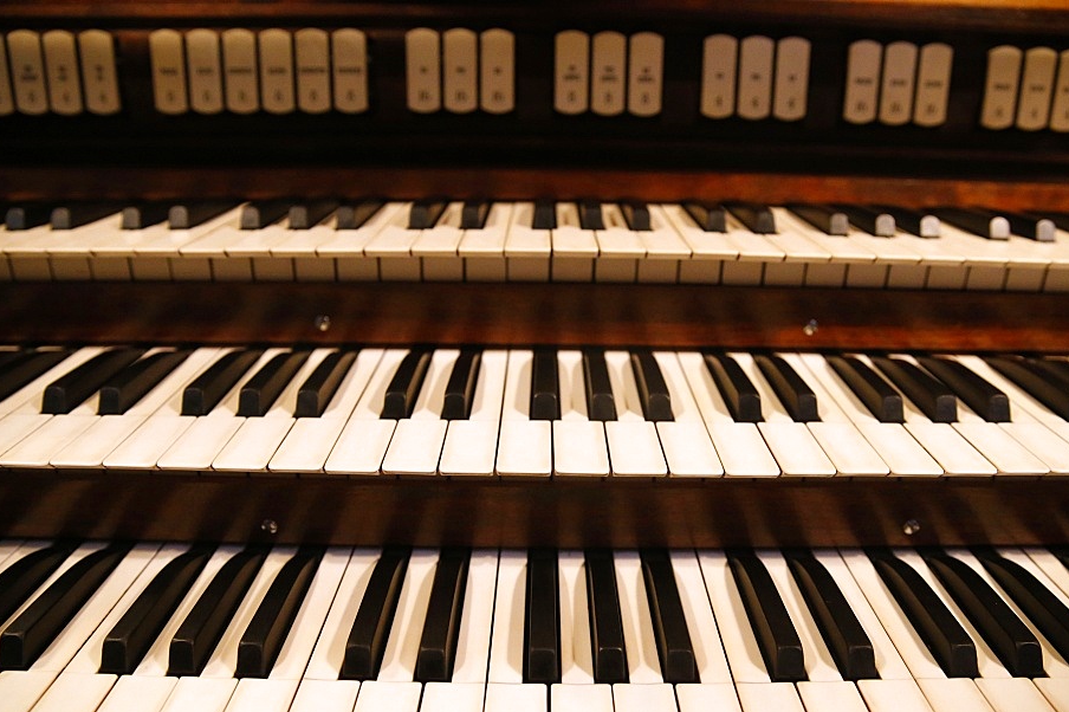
Q1. How far off is the white key at pixel (x=866, y=421) from whoever took this picture?
(A) 44 cm
(B) 26 cm
(C) 16 cm
(D) 75 cm
A1. A

